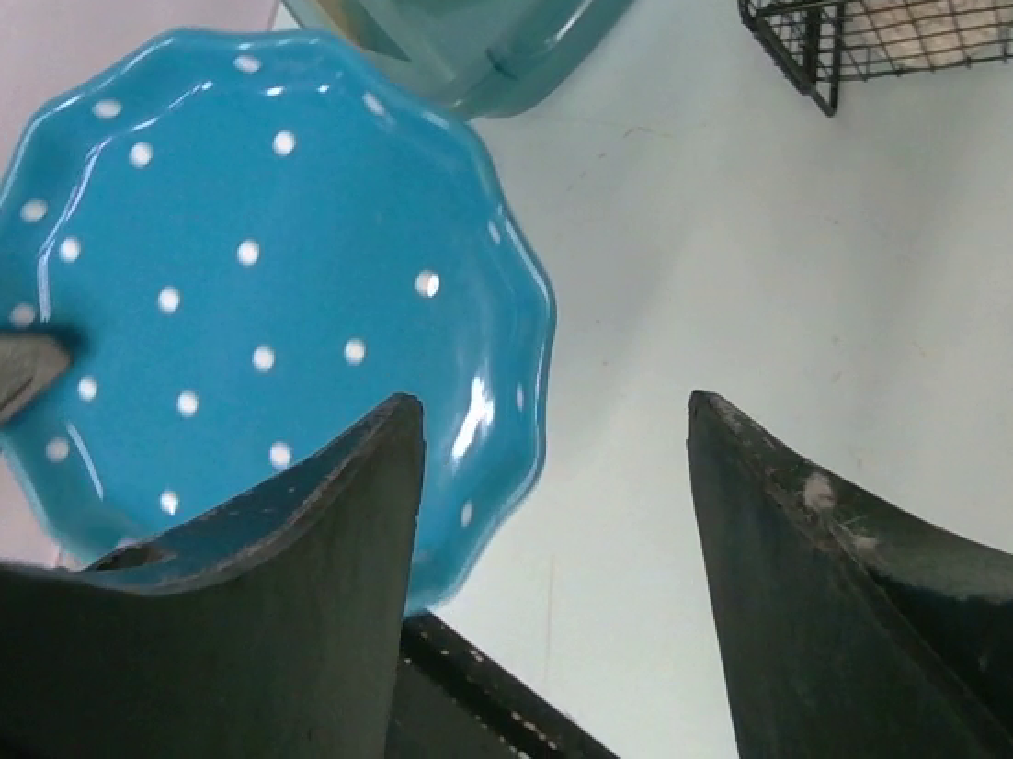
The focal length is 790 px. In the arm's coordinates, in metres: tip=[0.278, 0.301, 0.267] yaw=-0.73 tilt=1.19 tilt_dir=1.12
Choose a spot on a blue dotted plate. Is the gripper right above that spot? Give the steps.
Blue dotted plate: pixel (250, 230)
Where the gripper would land: (879, 459)
Error right in the image ≈ -0.132 m
Error up in the image ≈ 0.067 m
Image right, in the arm's axes = (cos(yaw), sin(yaw)) = (cos(-0.73), sin(-0.73)) = (0.745, -0.667)
Image up, in the arm's axes = (-sin(yaw), cos(yaw)) = (0.667, 0.745)
Move = error right × image right + error up × image up = -0.132 × (0.745, -0.667) + 0.067 × (0.667, 0.745) = (-0.054, 0.138) m
Target = tip + move = (0.278, 0.301) + (-0.054, 0.138) = (0.224, 0.439) m
Distance to move = √((-0.054)² + 0.138²) = 0.148 m
Lined up (within 0.02 m)? 0.148 ≥ 0.02, so no
